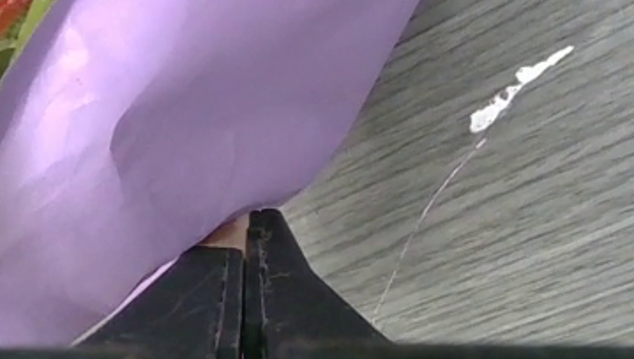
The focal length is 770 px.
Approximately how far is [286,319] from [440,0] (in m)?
0.096

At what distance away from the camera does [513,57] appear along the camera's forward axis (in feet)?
0.530

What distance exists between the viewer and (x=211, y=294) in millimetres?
97

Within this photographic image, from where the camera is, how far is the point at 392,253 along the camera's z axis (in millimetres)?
182

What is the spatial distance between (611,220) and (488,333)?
0.126ft

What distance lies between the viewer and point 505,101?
16.5cm

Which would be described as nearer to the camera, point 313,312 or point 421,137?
point 313,312

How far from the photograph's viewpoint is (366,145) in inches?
6.97

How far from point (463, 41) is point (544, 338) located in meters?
0.069

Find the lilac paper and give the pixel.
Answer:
(216, 80)

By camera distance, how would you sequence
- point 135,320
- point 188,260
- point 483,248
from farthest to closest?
point 483,248 → point 188,260 → point 135,320

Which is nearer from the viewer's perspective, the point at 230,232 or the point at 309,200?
the point at 230,232

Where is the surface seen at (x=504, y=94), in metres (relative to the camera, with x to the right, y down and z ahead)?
(0.039, -0.018, 0.164)

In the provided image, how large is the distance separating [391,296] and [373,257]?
1.0 centimetres

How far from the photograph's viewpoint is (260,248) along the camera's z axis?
0.378ft

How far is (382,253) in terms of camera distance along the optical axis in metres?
0.183

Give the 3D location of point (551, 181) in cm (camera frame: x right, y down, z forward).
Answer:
(4.9, 0.0, 16.6)

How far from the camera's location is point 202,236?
0.390ft
